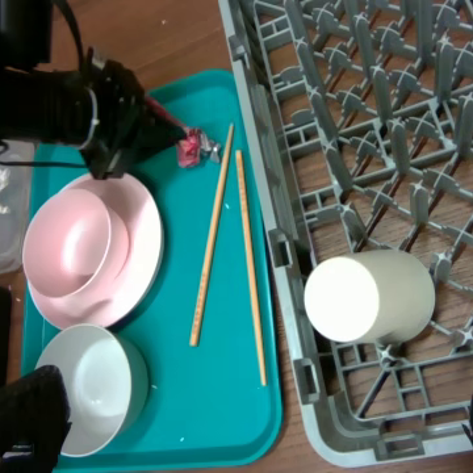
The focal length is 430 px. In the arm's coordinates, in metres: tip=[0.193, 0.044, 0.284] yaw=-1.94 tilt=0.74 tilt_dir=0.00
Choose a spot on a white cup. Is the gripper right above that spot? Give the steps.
White cup: at (371, 287)
Spot straight below the gripper: (375, 357)
Error right in the picture ≈ 0.008 m
Error up in the picture ≈ 0.045 m
Picture right, in the arm's axes = (cos(yaw), sin(yaw)) = (cos(-1.94), sin(-1.94)) = (-0.361, -0.933)
Picture up, in the arm's axes = (-sin(yaw), cos(yaw)) = (0.933, -0.361)
Move = error right · picture right + error up · picture up = 0.008 · (-0.361, -0.933) + 0.045 · (0.933, -0.361) = (0.039, -0.024) m
Goal = tip + move = (0.193, 0.044) + (0.039, -0.024) = (0.232, 0.020) m
Distance to move = √(0.039² + (-0.024)²) = 0.046 m
Lined up (within 0.02 m)? 0.046 ≥ 0.02, so no
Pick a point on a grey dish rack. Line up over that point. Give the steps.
Grey dish rack: at (418, 100)
Spot straight below the gripper: (375, 357)
Error right in the picture ≈ 0.052 m
Error up in the picture ≈ 0.236 m
Picture right, in the arm's axes = (cos(yaw), sin(yaw)) = (cos(-1.94), sin(-1.94)) = (-0.361, -0.933)
Picture up, in the arm's axes = (-sin(yaw), cos(yaw)) = (0.933, -0.361)
Move = error right · picture right + error up · picture up = 0.052 · (-0.361, -0.933) + 0.236 · (0.933, -0.361) = (0.201, -0.134) m
Goal = tip + move = (0.193, 0.044) + (0.201, -0.134) = (0.394, -0.090) m
Distance to move = √(0.201² + (-0.134)²) = 0.242 m
Already lined up (within 0.02 m)? 0.242 ≥ 0.02, so no
